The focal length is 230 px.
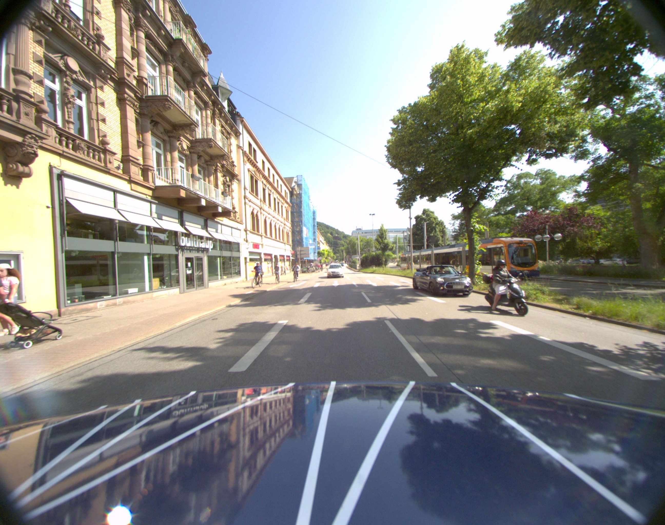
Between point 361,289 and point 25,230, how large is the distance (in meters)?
12.9

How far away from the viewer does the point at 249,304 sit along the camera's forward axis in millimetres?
10683

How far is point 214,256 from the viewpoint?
1665cm

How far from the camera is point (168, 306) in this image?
391 inches

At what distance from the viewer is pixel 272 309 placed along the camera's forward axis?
29.3 ft

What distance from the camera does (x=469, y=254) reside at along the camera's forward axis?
13.1 metres

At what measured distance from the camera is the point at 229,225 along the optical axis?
19.4 m

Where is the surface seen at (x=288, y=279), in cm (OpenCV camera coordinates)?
(-496, 156, 2538)

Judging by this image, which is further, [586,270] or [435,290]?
[586,270]

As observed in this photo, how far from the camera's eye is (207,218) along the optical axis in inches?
639

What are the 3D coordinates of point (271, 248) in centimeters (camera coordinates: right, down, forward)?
(-839, -224, 3135)

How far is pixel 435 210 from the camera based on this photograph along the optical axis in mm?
62264

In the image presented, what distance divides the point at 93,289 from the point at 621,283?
107 feet

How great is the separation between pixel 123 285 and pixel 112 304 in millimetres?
2129

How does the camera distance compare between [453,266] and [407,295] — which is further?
[453,266]

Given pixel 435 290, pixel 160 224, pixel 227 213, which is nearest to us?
pixel 435 290

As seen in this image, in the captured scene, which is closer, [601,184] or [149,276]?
[149,276]

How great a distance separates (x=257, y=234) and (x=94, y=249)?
17.5 m

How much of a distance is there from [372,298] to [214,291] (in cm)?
1009

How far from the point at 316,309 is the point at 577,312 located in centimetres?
820

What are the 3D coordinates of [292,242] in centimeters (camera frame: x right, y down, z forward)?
(-796, -436, 4496)

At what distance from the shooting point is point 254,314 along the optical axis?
8.28 meters

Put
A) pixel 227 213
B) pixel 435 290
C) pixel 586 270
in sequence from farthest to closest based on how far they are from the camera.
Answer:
1. pixel 586 270
2. pixel 227 213
3. pixel 435 290
